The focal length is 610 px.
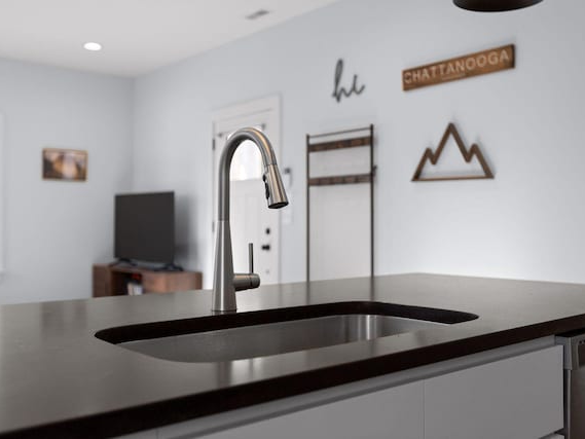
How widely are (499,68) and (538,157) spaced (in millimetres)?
517

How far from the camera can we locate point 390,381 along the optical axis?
109 centimetres

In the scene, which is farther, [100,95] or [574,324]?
[100,95]

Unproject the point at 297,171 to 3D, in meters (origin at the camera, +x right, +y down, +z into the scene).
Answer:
(0.04, -0.35, 4.43)

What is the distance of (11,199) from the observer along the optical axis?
5770 millimetres

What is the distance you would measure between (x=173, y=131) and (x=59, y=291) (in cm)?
195

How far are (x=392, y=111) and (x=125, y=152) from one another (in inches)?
144

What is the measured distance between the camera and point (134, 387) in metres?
0.83

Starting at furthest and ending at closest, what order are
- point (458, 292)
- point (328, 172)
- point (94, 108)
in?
point (94, 108), point (328, 172), point (458, 292)

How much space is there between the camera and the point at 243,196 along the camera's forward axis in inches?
199

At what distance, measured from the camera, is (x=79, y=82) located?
20.3 ft

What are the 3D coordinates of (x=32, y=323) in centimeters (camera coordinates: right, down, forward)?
(-57, 23, 133)

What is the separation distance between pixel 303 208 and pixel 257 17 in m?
1.44

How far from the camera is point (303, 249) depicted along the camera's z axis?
437 centimetres

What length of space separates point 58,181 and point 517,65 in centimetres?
457

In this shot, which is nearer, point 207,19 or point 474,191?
point 474,191

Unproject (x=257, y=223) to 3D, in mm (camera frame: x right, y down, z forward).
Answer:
(-278, 33, 4845)

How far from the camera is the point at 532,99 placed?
3034 mm

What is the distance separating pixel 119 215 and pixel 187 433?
5447mm

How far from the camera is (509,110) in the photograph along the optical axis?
313cm

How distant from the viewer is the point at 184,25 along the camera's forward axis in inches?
184

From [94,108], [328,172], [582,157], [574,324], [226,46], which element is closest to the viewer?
[574,324]

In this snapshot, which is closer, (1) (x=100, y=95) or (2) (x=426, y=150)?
(2) (x=426, y=150)
